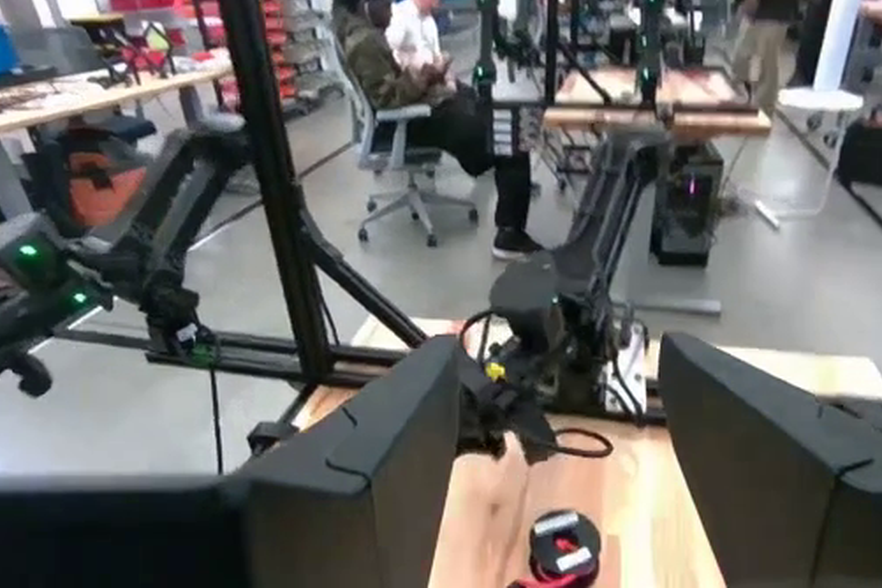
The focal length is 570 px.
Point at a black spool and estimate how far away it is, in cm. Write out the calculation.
Pixel: (565, 541)
Endpoints: (530, 549), (599, 549)
Size in the image = 599 - 530 = 69 px
Physical size ~ 6.4 cm
Distance = focal length * physical size / size in the image = 570 * 6.4 / 69 = 52.9 cm
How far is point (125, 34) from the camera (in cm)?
335.5
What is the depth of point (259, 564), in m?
0.037
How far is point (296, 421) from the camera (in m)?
0.741
